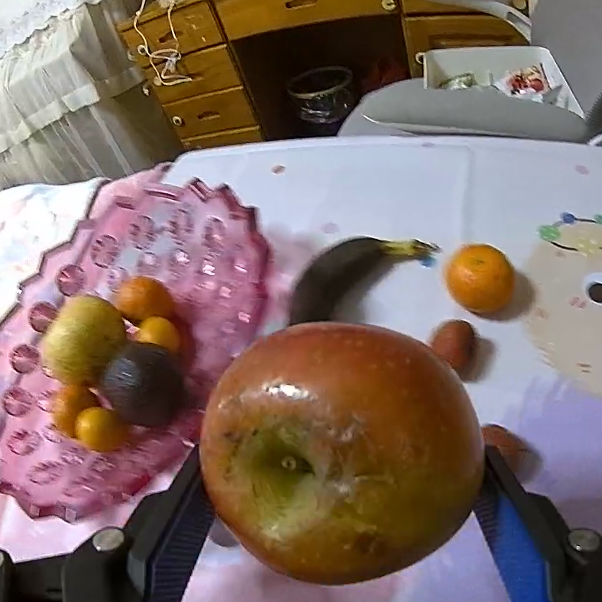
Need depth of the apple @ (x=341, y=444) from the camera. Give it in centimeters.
Around 8.4 centimeters
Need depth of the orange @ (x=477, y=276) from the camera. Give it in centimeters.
Around 26.5 centimeters
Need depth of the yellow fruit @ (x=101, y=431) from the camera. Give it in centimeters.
Around 25.9 centimeters
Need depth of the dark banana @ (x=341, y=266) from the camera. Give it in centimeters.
Around 30.5 centimeters
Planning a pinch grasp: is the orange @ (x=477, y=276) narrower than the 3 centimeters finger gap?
No
